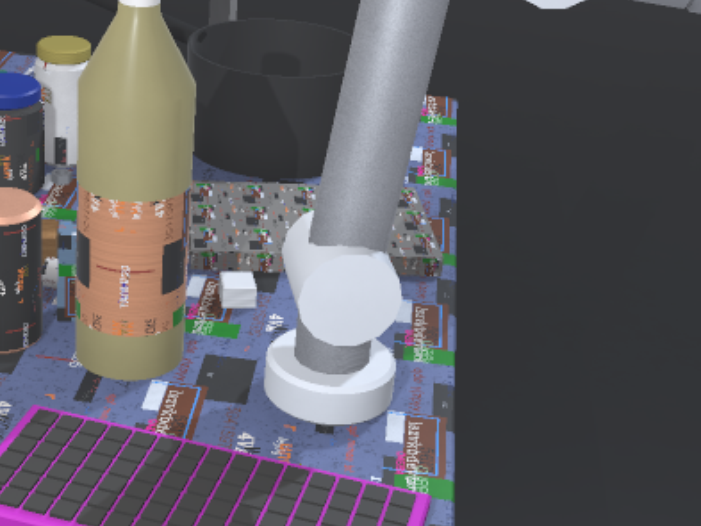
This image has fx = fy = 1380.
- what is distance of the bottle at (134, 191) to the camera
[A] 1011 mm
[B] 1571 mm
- A
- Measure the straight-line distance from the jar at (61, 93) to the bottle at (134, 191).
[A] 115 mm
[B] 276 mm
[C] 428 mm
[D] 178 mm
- C
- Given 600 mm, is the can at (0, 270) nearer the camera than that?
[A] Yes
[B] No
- B
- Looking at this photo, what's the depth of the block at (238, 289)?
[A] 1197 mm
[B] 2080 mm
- A
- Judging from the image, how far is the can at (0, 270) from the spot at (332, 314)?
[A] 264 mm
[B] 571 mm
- A
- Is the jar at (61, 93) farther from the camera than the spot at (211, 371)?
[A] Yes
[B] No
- A
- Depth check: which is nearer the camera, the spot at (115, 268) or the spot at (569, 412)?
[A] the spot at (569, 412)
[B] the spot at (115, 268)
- B
